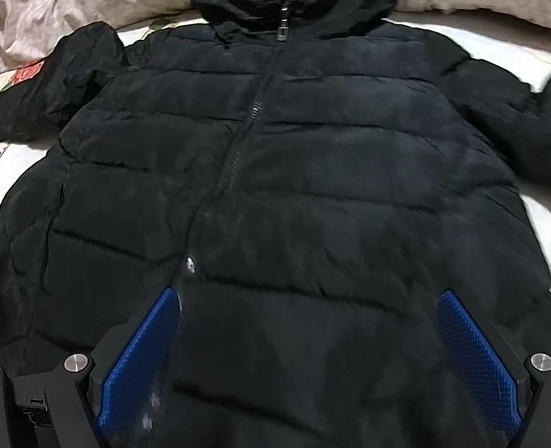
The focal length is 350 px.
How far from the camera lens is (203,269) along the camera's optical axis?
8.82 inches

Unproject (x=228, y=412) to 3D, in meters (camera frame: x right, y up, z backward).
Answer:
(-0.028, -0.108, -0.175)

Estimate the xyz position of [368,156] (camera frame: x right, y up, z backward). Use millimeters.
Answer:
(72, 52, -258)

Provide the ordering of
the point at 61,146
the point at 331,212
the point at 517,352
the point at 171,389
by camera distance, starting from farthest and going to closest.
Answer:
the point at 61,146 → the point at 331,212 → the point at 171,389 → the point at 517,352

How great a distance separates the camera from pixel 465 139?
260mm

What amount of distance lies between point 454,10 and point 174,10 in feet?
1.682

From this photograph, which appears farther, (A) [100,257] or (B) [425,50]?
(B) [425,50]

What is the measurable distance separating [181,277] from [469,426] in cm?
19.8

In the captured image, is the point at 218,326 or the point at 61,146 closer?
the point at 218,326

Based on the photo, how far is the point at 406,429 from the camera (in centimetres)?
15.4

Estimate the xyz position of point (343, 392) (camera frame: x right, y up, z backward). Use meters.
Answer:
(0.035, -0.093, -0.172)

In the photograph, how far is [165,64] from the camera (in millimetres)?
373

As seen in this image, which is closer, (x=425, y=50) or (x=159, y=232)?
(x=159, y=232)

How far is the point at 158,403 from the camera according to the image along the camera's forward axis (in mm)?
183

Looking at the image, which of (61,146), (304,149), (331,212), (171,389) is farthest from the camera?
(61,146)

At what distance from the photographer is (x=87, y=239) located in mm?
247

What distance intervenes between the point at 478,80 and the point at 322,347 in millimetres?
306

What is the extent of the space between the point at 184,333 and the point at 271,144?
166 millimetres

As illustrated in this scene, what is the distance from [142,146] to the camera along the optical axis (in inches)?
11.77

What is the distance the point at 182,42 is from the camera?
0.398 metres

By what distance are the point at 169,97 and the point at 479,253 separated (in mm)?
319

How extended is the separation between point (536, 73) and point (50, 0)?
90.9 cm

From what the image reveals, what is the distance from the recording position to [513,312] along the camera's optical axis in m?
0.170
